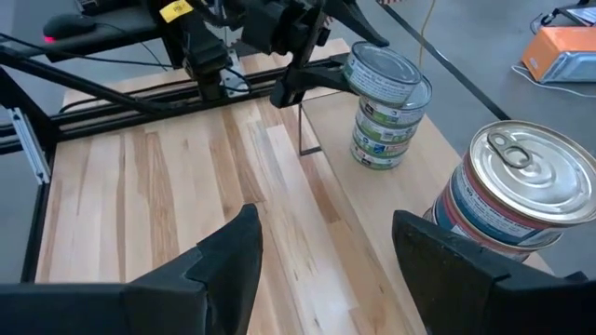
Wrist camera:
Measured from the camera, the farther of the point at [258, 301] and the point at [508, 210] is the point at [258, 301].
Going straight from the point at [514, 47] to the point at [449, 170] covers 270.0 centimetres.
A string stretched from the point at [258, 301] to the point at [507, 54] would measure 281.9 centimetres.
